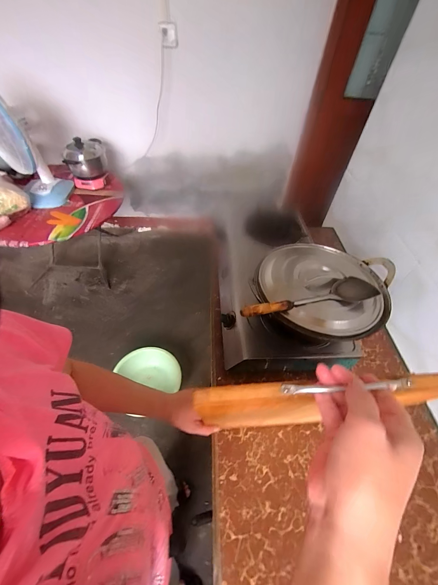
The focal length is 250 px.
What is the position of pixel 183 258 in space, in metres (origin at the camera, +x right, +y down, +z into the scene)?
(-0.296, -0.283, 2.085)

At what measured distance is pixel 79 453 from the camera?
0.783 feet

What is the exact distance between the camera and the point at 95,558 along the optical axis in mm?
210

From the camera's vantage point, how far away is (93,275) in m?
1.992

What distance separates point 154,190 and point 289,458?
87.43 inches

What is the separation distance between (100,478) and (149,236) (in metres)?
2.349

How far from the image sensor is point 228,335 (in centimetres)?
76.4

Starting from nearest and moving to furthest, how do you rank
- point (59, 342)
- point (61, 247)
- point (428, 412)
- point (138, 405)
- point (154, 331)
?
1. point (59, 342)
2. point (138, 405)
3. point (428, 412)
4. point (154, 331)
5. point (61, 247)

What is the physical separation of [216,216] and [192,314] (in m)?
0.966

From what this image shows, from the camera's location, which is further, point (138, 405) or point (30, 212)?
point (30, 212)

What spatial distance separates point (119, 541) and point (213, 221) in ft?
7.117

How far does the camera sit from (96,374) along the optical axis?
0.455 meters

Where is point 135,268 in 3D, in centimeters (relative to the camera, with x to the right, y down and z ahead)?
(-69.7, -20.3, 207.4)

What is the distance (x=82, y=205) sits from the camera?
1594 millimetres

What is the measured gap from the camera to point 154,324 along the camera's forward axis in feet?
5.790

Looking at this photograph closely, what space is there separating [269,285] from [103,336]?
1407 millimetres

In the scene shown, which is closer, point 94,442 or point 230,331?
point 94,442

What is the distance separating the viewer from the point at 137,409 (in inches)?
18.09

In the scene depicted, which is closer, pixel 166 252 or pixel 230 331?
pixel 230 331

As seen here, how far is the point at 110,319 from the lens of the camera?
1.762 meters

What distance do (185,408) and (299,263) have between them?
46.3 centimetres

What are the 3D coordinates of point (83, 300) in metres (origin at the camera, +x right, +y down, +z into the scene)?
(-1.023, 0.063, 1.867)

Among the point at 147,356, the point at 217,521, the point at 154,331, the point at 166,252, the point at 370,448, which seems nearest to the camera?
the point at 370,448
